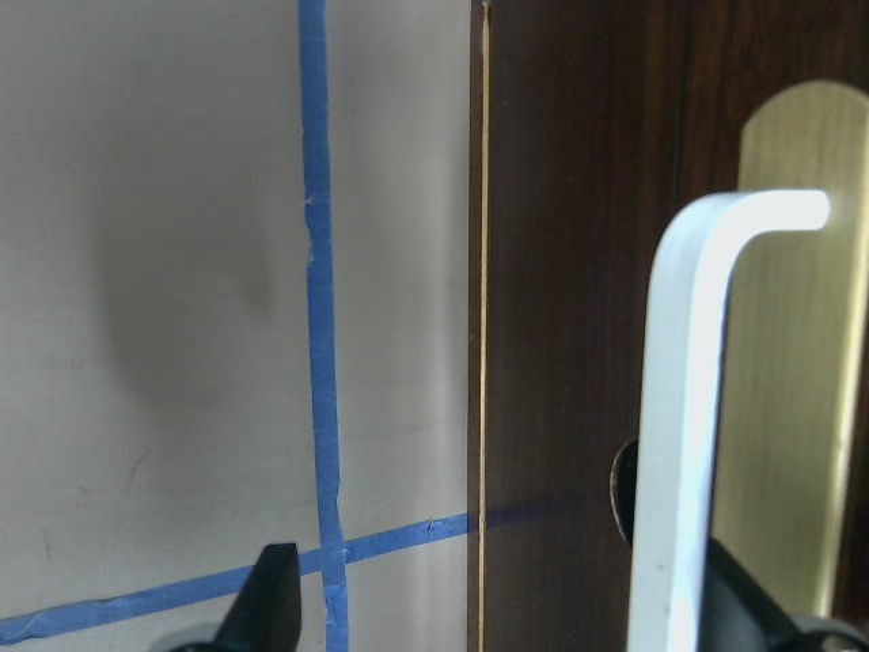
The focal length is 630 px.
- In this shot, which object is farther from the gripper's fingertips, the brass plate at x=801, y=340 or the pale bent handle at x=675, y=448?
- The brass plate
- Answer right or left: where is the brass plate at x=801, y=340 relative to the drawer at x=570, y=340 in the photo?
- Right
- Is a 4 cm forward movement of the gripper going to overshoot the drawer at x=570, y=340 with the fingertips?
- No
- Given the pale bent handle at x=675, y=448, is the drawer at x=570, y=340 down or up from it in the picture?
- Up
